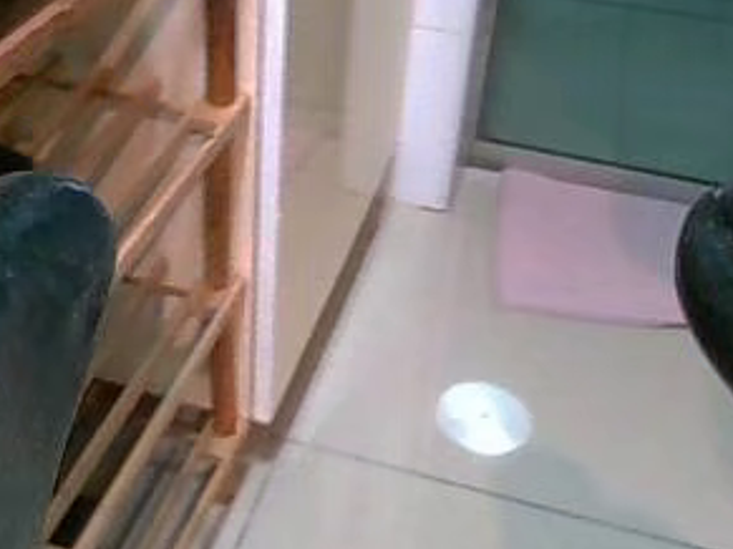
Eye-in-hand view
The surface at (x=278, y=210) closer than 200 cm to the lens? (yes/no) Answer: Yes
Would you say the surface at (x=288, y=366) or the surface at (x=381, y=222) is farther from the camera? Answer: The surface at (x=381, y=222)
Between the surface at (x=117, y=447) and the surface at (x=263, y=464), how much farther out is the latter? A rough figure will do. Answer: 23 cm
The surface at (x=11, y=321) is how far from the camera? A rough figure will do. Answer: 8 cm
